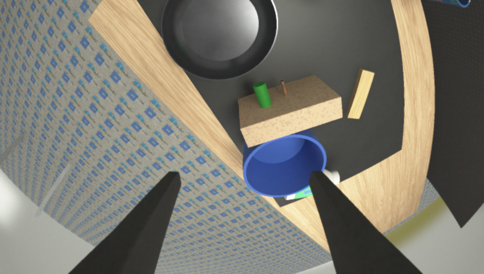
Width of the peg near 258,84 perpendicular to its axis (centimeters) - 1.6cm
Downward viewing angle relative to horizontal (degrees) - 55°
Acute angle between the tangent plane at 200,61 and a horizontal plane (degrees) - 40°
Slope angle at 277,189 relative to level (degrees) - 88°
